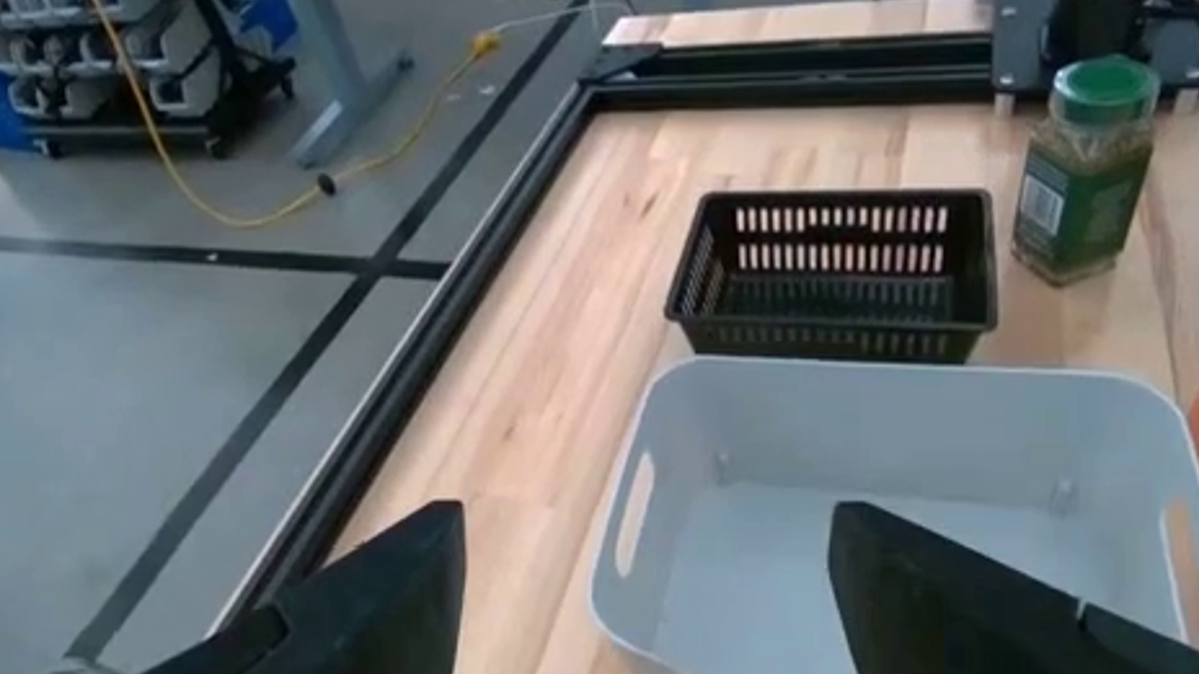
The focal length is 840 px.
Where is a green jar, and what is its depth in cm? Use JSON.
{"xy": [1091, 138], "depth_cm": 40.1}
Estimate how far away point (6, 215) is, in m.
2.804
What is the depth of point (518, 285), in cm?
56.1
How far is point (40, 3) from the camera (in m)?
2.491
